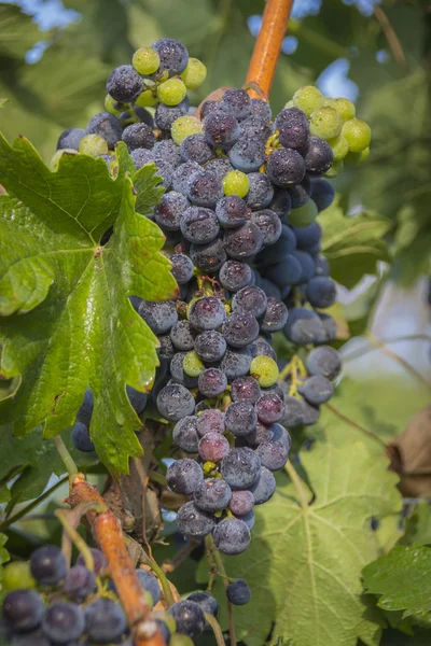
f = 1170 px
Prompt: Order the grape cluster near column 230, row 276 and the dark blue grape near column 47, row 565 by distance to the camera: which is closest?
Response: In the depth comparison of the grape cluster near column 230, row 276 and the dark blue grape near column 47, row 565, the closer one is the dark blue grape.

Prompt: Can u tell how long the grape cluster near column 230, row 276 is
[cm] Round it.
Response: At its longest, the grape cluster near column 230, row 276 measures roughly 22 centimetres.

